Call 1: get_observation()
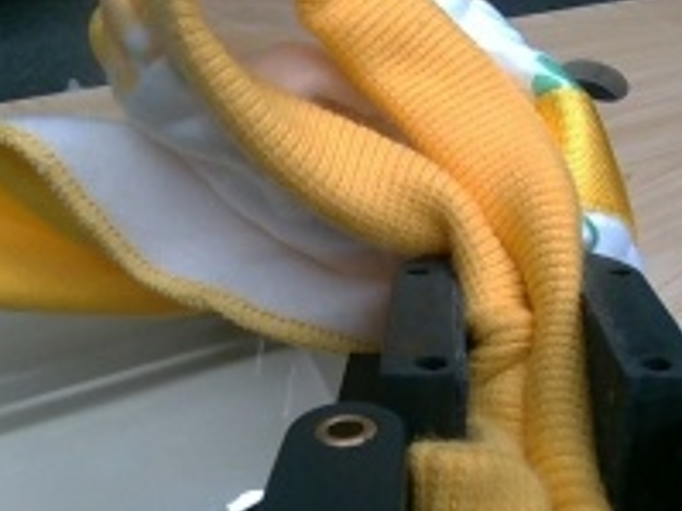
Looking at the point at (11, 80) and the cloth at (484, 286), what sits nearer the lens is the cloth at (484, 286).
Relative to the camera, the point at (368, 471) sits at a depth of 2.6 in.
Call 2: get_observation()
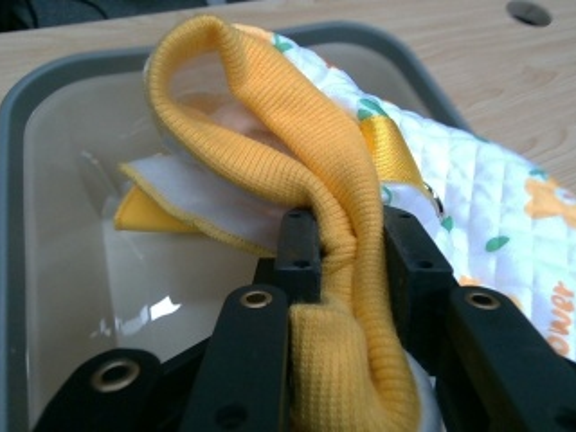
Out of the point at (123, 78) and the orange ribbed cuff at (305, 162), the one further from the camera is the point at (123, 78).
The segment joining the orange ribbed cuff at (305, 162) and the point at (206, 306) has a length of 5.3 in.
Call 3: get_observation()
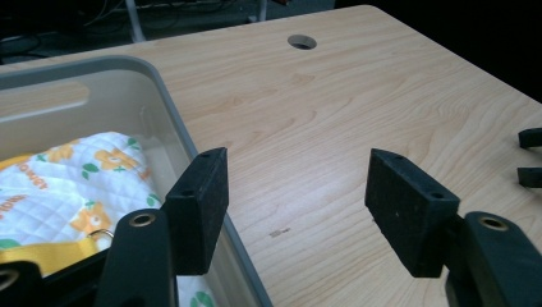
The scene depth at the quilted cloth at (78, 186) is 8.0 in.
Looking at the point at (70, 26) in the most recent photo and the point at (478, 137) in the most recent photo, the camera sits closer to the point at (478, 137) in the most recent photo.
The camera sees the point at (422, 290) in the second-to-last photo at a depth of 3.0 in.
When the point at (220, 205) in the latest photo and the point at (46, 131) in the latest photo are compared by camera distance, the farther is the point at (46, 131) in the latest photo.
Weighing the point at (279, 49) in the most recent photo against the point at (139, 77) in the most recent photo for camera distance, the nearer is the point at (139, 77) in the most recent photo.
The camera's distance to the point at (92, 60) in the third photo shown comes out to 8.8 in.
